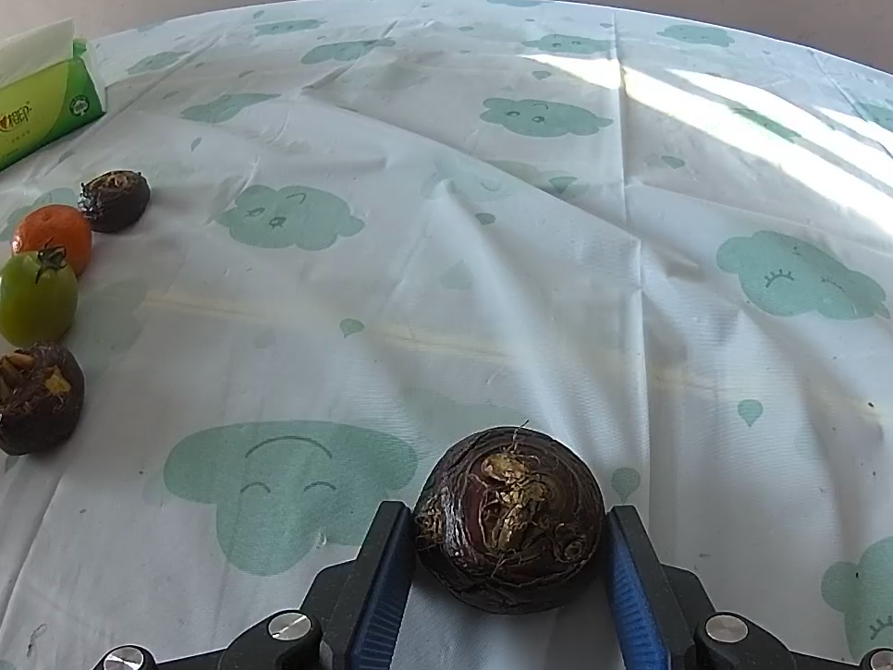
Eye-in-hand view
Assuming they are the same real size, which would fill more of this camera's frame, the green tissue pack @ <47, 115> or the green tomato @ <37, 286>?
the green tomato
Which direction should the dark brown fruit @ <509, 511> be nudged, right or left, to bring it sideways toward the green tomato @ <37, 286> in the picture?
left
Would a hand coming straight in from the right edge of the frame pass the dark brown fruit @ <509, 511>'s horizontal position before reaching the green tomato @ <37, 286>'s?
yes
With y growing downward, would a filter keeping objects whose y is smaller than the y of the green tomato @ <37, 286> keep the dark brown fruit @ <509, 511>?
no
